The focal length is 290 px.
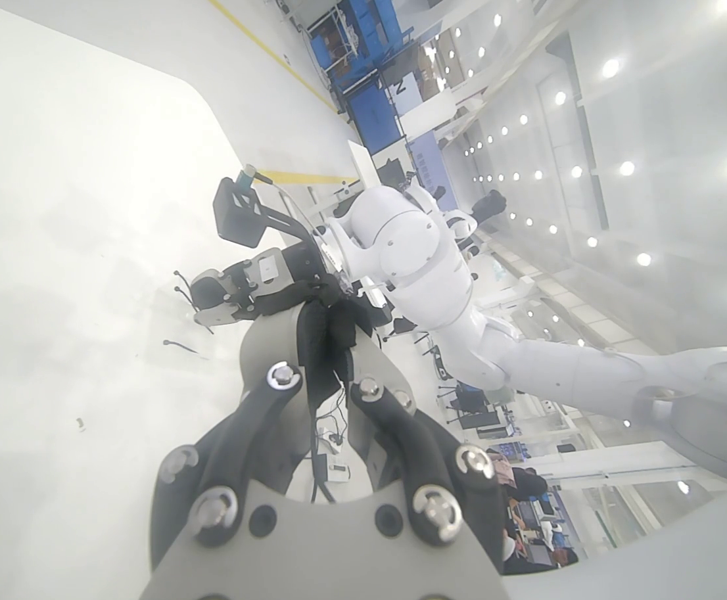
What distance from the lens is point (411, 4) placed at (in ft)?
16.88

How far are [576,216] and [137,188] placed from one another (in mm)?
6527

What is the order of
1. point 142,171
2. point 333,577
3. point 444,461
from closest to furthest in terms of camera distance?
point 333,577
point 444,461
point 142,171

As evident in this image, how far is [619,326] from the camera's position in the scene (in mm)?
5199

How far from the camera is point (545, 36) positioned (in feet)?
16.13

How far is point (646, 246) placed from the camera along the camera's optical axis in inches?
178.16

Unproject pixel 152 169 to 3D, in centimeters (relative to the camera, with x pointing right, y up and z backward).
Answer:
(-30.5, 18.5, -39.8)

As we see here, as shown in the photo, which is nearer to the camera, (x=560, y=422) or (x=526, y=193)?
(x=560, y=422)

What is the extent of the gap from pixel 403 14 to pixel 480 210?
4.83 m

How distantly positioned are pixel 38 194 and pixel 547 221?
23.022ft

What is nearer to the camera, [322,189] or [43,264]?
[43,264]

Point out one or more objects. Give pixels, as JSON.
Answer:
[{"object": "slanted tie", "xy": [181, 346]}]

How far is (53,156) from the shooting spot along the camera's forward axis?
0.924 ft

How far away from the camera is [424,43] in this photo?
5.54m

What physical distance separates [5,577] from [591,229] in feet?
21.45

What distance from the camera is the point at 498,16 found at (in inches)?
227.81

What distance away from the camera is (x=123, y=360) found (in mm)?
273

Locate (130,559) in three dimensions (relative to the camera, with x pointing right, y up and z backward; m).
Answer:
(-0.200, -0.223, -0.221)
